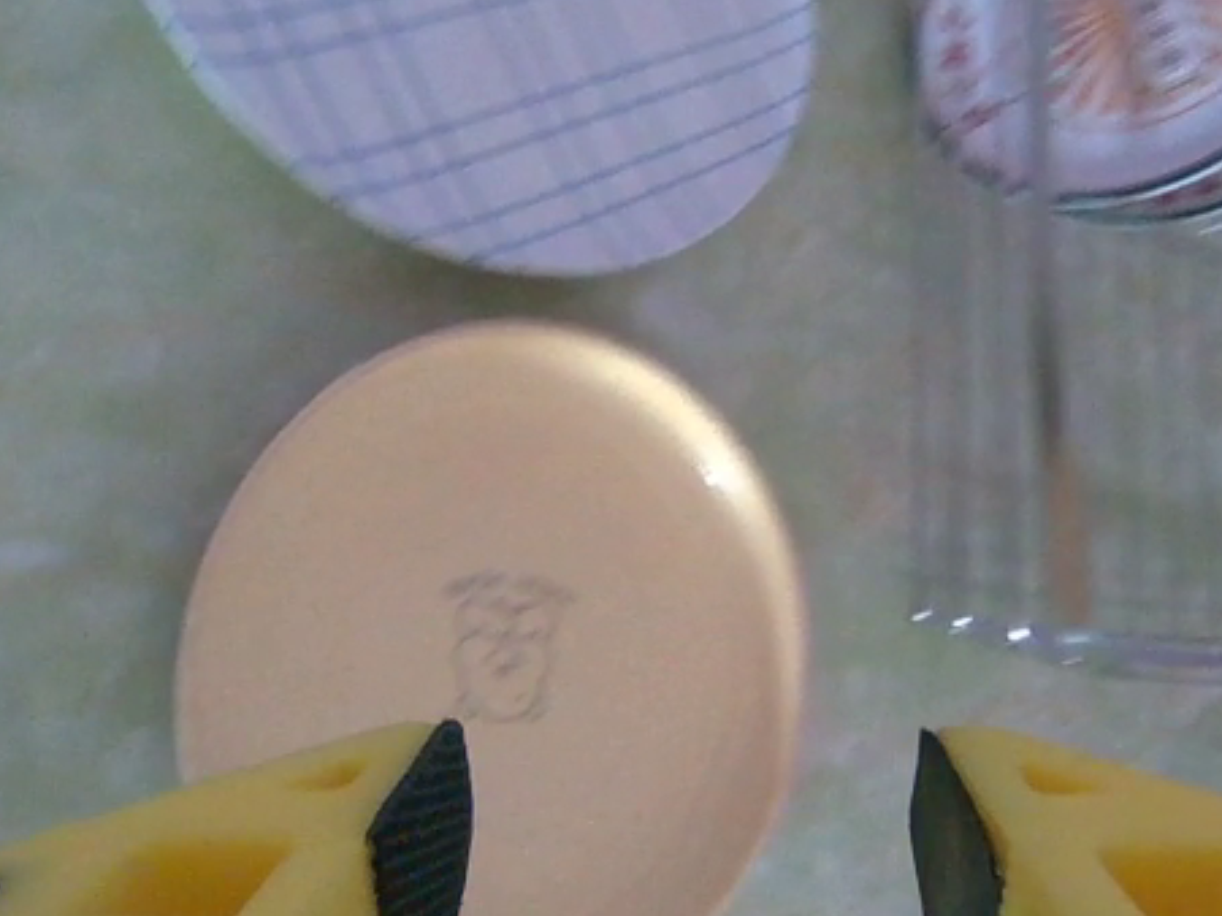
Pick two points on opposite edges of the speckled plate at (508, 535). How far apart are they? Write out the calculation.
Real size: about 19.7 cm
Opposite edges: (283, 434), (740, 873)
Size in the image = sqrt((740 - 283)^2 + (873 - 434)^2) = 634 px
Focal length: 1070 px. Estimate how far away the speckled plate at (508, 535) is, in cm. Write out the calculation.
Depth = focal length * real size / size in the image = 1070 * 19.7 / 634 = 33.2 cm
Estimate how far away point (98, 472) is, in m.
0.290
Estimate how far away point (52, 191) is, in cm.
29.6
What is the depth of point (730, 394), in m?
0.405
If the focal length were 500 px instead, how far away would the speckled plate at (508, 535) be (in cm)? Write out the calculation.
Depth = focal length * real size / size in the image = 500 * 19.7 / 634 = 15.5 cm
